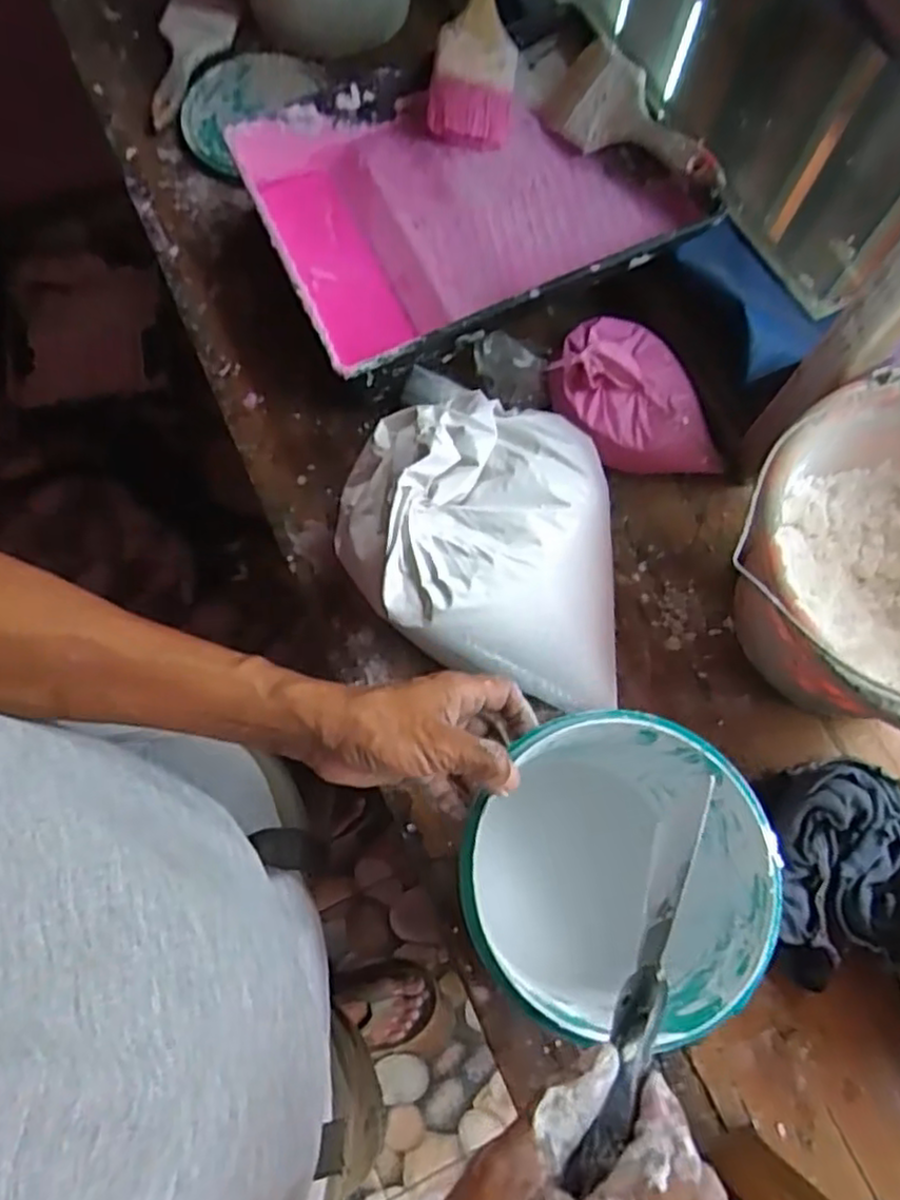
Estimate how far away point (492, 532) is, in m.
0.514
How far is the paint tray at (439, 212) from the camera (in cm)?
67.5
